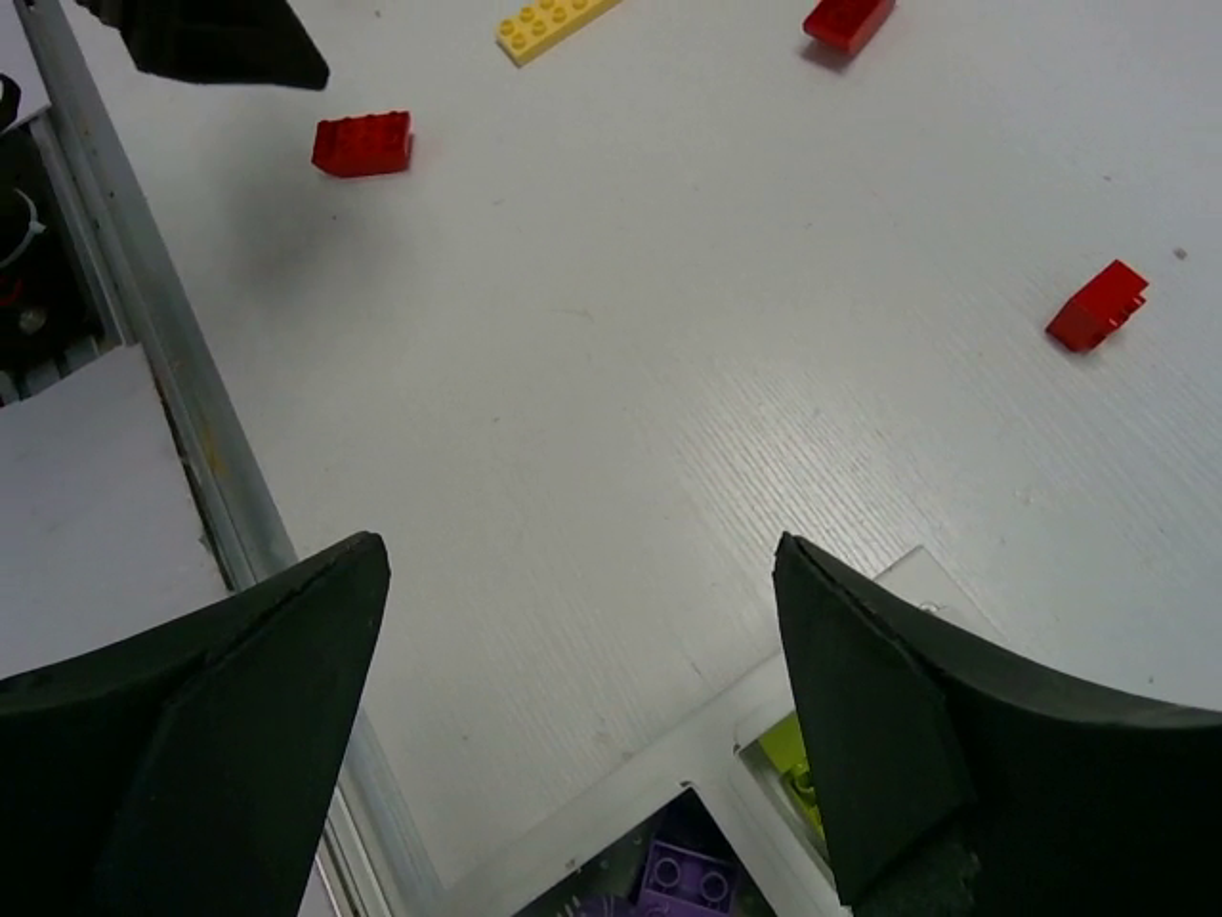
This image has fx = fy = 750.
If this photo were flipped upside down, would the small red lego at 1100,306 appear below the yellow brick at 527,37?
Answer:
no
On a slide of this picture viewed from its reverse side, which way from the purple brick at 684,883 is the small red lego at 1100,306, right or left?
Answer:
left
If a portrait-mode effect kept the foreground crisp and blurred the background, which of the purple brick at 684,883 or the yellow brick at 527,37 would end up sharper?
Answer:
the purple brick
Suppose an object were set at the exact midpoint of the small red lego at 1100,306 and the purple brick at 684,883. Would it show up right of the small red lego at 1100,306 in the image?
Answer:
no
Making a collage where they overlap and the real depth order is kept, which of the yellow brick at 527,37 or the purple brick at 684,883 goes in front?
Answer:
the purple brick
